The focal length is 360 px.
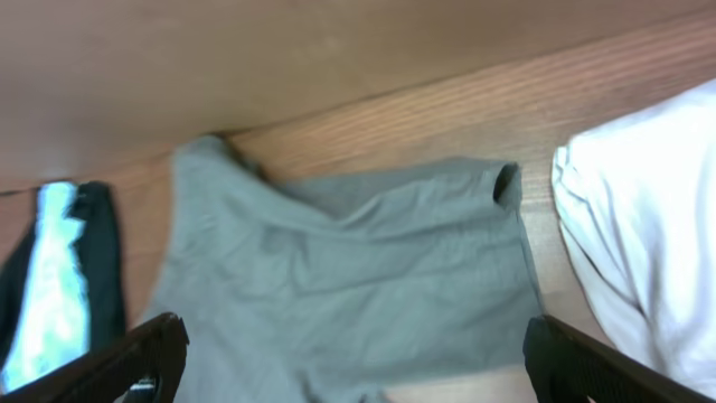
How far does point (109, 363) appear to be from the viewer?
0.066 metres

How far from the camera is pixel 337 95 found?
0.459 metres

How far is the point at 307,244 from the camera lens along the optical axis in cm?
47.4

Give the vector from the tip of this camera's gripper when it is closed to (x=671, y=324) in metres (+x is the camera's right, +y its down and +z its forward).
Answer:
(0.232, 0.056, 0.168)

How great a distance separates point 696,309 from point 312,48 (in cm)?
37.8

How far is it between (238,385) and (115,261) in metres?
0.315

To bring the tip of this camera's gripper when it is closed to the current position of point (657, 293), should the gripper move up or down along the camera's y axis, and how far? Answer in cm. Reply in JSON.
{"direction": "down", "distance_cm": 3.6}

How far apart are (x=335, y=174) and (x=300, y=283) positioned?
14.9 centimetres

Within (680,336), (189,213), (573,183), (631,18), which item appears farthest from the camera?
(189,213)

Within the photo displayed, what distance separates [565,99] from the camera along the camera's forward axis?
37.9cm

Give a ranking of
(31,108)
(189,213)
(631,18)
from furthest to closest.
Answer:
(189,213) → (31,108) → (631,18)

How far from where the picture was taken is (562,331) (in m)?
0.079

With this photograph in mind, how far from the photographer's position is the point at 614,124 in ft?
0.993

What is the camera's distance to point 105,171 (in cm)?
67.4

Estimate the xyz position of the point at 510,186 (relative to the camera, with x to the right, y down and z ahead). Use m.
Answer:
(0.166, -0.014, 0.385)

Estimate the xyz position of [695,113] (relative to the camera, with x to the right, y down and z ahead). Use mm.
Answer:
(258, -65, 272)

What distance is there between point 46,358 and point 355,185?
1.905 ft

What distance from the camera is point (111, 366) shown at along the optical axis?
0.067m

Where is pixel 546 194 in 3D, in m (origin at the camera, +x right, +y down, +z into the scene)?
(0.196, -0.006, 0.370)

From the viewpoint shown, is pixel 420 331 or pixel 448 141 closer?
pixel 420 331

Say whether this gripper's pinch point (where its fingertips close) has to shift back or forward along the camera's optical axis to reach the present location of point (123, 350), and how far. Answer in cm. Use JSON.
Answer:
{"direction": "back", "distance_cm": 2.4}

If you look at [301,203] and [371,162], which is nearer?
[371,162]

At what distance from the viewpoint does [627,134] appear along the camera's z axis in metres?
0.293

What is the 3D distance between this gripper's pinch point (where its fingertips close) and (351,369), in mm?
363

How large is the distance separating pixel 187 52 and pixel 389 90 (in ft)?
0.766

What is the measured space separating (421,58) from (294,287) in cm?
31.5

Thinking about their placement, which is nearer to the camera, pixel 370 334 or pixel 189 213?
pixel 370 334
